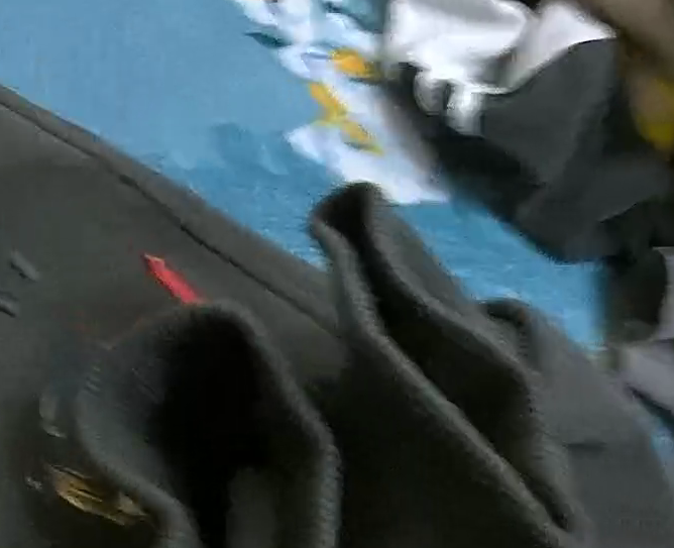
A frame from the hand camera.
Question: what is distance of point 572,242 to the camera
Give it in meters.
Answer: 0.30 meters

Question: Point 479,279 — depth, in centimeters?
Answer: 28 centimeters

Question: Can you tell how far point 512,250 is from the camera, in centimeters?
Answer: 30 centimeters

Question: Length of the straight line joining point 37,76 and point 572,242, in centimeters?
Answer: 26 centimeters

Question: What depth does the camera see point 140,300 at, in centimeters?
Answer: 18 centimeters

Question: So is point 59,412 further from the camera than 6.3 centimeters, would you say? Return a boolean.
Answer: true

